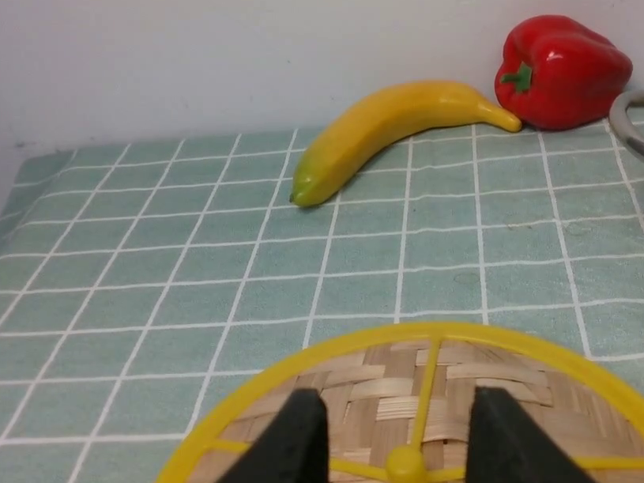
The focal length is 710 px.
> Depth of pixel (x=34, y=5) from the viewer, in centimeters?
Estimated at 54.4 centimeters.
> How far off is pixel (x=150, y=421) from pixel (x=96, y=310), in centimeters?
They're about 10.3 centimeters apart.
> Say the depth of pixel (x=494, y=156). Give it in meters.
Somewhere near 0.492 meters.
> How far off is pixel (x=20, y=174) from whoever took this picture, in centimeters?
Close to 60.0 centimeters.
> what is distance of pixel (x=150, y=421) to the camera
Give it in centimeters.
The camera is 34.3 centimeters from pixel (x=150, y=421).
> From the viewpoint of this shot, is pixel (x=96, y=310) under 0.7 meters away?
Yep.
